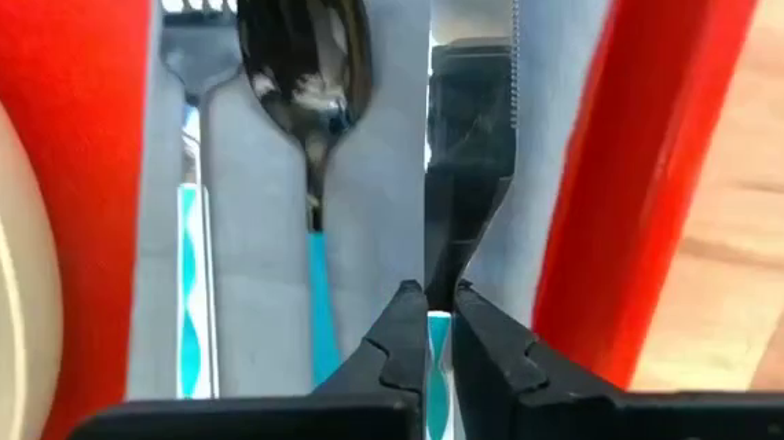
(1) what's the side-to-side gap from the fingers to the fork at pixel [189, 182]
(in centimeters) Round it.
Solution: About 7cm to the left.
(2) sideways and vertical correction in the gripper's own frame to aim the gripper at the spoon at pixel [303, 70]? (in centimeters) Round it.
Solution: Move the gripper 4cm to the left and 5cm up.
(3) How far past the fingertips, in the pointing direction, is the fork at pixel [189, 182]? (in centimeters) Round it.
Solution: 3cm more.
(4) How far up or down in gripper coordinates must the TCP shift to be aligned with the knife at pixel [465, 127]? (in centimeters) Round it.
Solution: The up/down move of the end effector in its own frame that lines it up with the knife at pixel [465, 127] is 4cm up.
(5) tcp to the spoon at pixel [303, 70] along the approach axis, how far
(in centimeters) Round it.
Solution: About 3cm, forward only.
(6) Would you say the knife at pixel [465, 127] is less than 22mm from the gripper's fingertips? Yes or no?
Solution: No.
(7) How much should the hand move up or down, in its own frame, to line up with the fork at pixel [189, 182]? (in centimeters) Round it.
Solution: The gripper's vertical error to the fork at pixel [189, 182], expressed in its own frame, is 2cm up.
